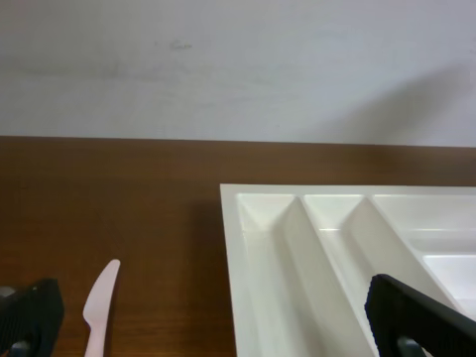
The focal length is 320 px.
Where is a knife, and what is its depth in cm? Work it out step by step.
Pixel: (98, 302)
Endpoints: (85, 305), (109, 309)
Size in the image = sqrt((109 - 85)^2 + (309 - 305)^2) = 24 px
Actual size ≈ 2.2 cm
Depth = focal length * actual size / size in the image = 320 * 2.2 / 24 = 29.3 cm
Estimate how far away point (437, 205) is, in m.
0.39
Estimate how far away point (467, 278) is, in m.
0.31
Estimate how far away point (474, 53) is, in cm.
56.5
